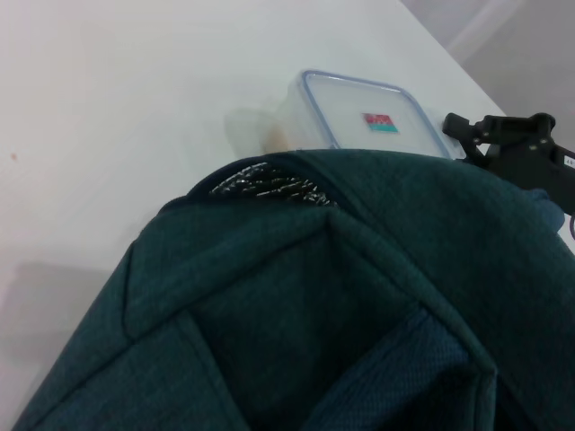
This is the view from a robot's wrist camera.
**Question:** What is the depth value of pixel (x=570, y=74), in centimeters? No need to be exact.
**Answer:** 130

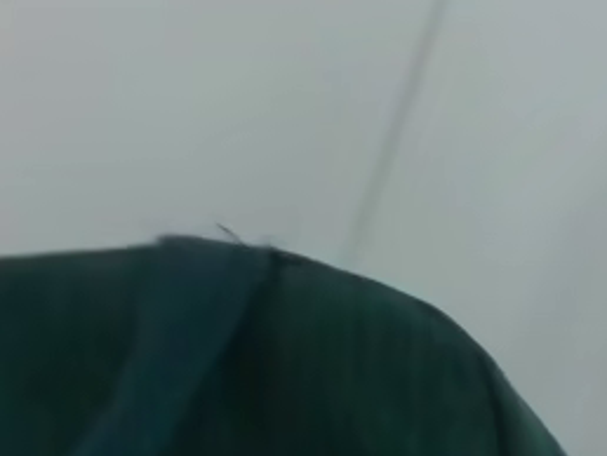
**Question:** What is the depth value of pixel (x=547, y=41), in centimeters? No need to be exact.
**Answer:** 80

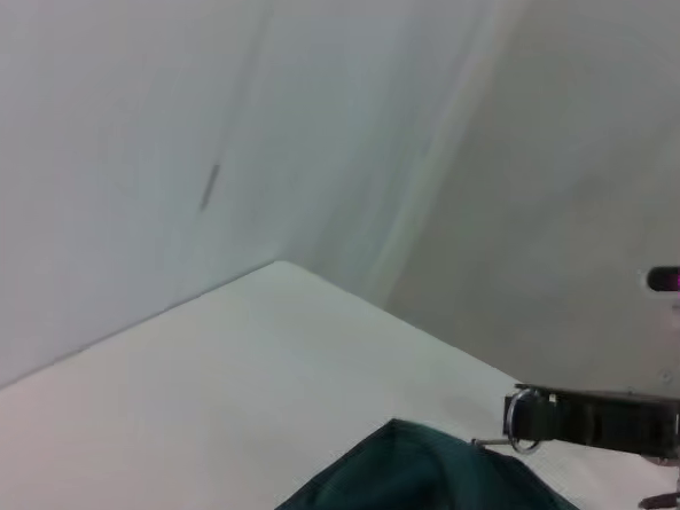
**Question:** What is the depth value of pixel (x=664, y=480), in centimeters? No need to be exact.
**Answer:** 71

